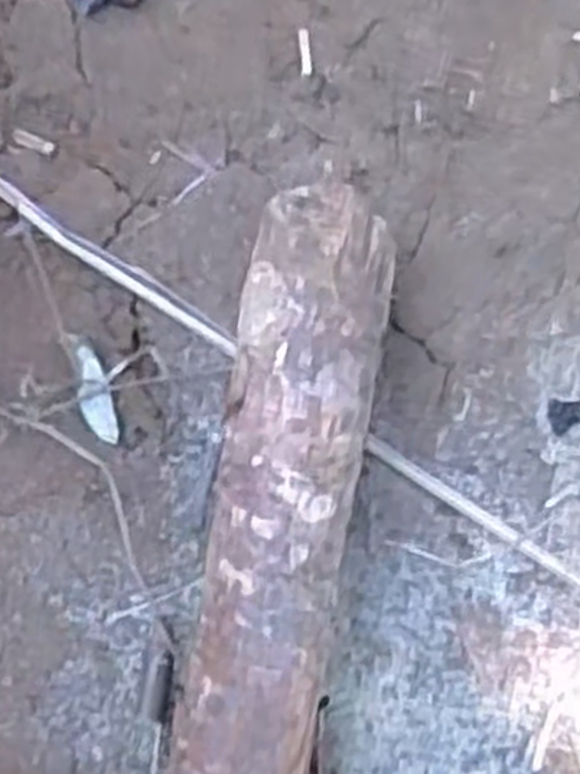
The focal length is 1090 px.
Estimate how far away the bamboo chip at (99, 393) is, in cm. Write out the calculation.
Opposite edges: (82, 341), (108, 445)
Real span ≈ 5.2 cm
Span in the image = √((108 − 82)² + (445 − 341)²) = 107 px
Distance = focal length × real span / span in the image = 1090 × 5.2 / 107 = 53.0 cm
